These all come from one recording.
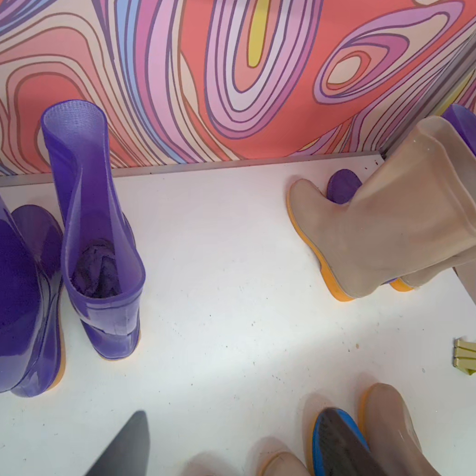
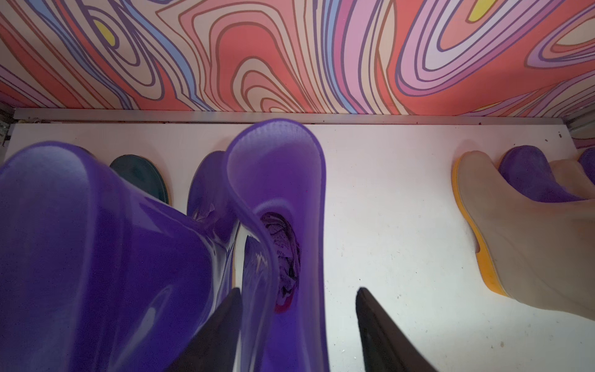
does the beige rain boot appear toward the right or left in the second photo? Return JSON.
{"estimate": "right"}
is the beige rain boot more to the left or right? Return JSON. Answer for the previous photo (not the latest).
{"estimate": "right"}
